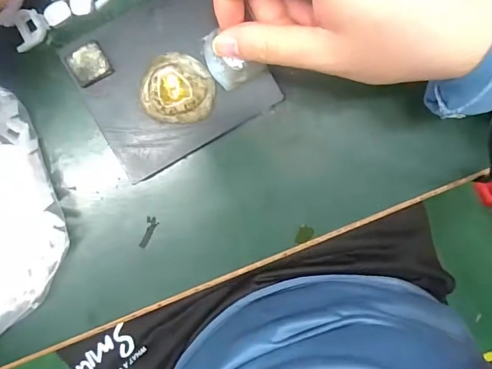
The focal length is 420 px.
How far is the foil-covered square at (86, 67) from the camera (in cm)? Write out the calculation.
Endpoints: (78, 47), (99, 81)
Actual size ≈ 2.3 cm
Size in the image = sqrt((99 - 78)^2 + (81 - 47)^2) = 40 px
Distance from the camera = focal length * actual size / size in the image = 420 * 2.3 / 40 = 24.1 cm
